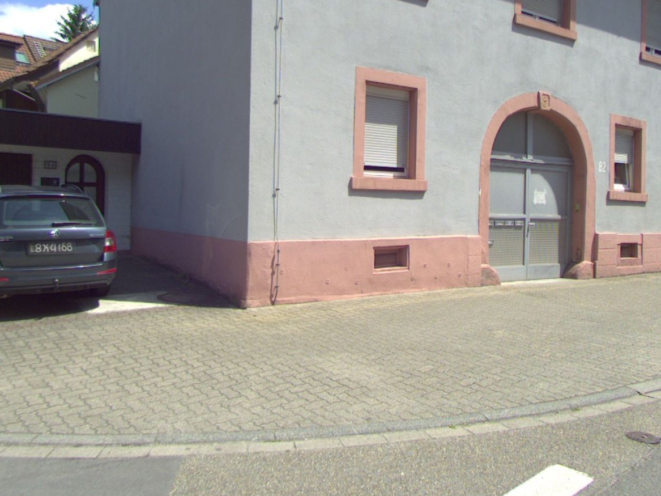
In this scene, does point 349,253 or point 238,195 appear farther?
point 349,253

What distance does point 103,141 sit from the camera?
11.0 m

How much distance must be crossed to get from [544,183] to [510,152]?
3.90ft

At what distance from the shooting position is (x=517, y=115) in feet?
34.3

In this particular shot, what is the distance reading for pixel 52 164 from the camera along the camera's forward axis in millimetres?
11040

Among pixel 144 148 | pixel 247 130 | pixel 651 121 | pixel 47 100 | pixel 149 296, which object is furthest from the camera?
pixel 47 100

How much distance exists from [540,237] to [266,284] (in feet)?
20.0

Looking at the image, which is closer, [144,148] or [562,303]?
[562,303]

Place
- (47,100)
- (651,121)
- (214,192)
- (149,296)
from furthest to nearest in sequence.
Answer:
1. (47,100)
2. (651,121)
3. (214,192)
4. (149,296)

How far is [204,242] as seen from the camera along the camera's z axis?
8.76 metres

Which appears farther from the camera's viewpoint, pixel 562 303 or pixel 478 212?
pixel 478 212

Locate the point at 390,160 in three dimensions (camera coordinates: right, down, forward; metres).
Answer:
(0.95, -1.34, 8.84)

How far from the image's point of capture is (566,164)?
11288mm

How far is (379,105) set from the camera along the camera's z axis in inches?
339

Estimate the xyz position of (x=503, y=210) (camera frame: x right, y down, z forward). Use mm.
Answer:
(3203, -673, 10449)

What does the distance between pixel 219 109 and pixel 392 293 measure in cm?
368

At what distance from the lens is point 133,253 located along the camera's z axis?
12002 millimetres

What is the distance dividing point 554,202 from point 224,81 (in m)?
7.02

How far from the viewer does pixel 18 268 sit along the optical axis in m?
6.35

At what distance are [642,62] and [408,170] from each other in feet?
22.1

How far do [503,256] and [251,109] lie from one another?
566 cm

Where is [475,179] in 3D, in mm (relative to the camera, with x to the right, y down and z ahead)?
(2483, -1135, 9593)

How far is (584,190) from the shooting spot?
11.3 meters
